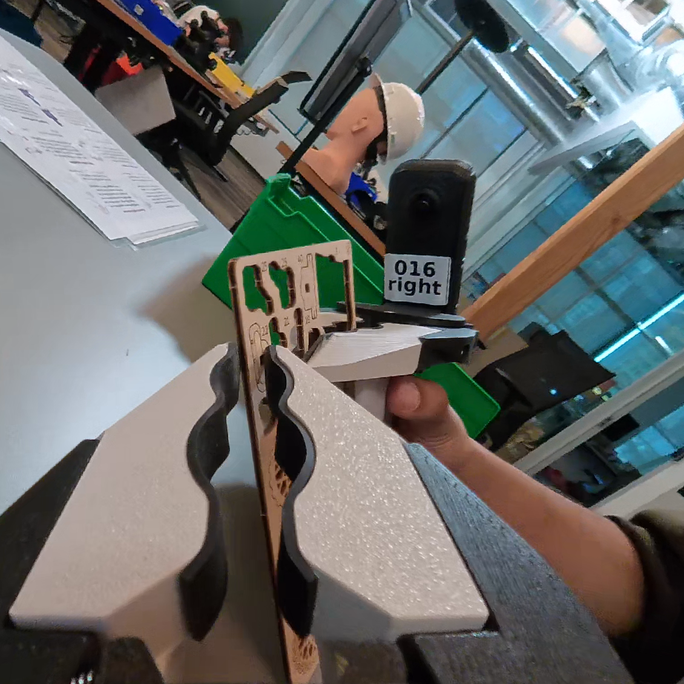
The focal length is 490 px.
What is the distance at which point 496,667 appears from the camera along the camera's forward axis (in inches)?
2.33

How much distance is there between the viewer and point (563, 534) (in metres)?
0.376

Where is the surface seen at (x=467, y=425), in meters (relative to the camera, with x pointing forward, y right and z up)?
(0.461, 0.107, -0.079)

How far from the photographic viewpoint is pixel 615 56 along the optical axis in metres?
4.367

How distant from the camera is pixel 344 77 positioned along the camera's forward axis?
1239 millimetres

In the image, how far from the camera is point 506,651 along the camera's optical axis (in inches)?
2.42

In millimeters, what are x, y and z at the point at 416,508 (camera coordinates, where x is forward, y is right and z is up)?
(81, 11, -28)

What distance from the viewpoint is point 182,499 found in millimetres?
76

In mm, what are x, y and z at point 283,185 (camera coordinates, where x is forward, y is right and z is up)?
(554, -72, 168)

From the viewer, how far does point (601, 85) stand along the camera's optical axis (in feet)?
15.789

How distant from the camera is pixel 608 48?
4.437 metres

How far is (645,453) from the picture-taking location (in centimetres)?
504.1
